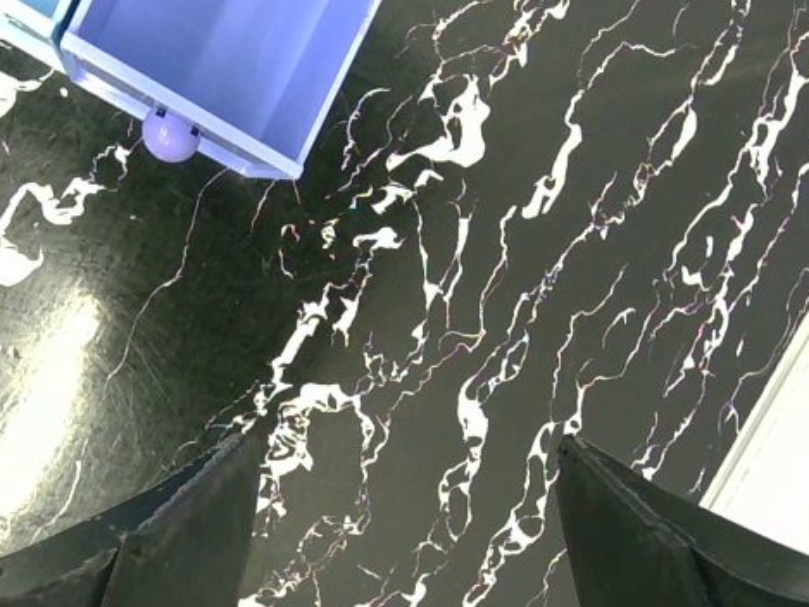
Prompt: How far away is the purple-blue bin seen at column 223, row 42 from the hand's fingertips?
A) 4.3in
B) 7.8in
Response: B

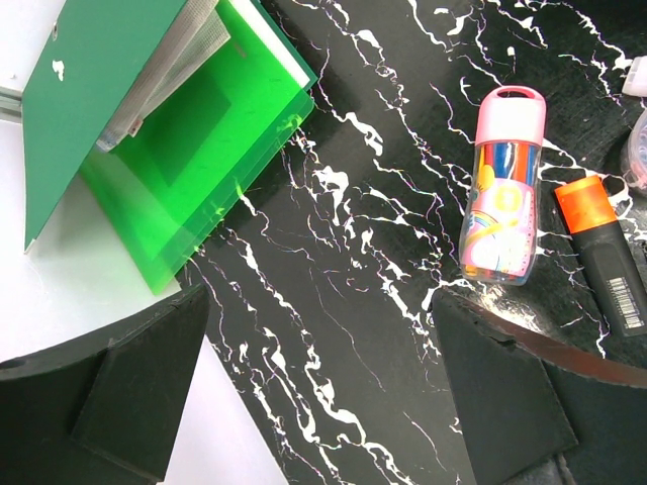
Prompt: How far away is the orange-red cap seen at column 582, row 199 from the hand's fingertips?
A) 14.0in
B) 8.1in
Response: B

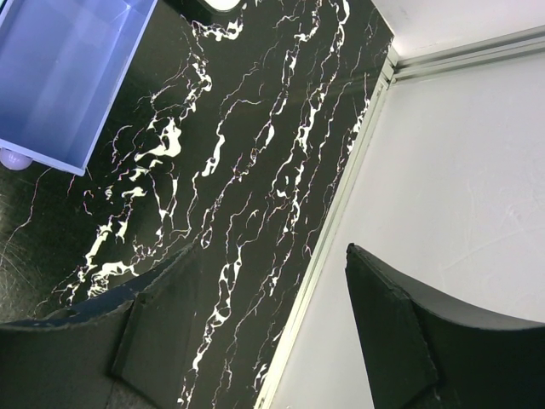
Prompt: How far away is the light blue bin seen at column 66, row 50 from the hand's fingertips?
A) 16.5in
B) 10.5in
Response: B

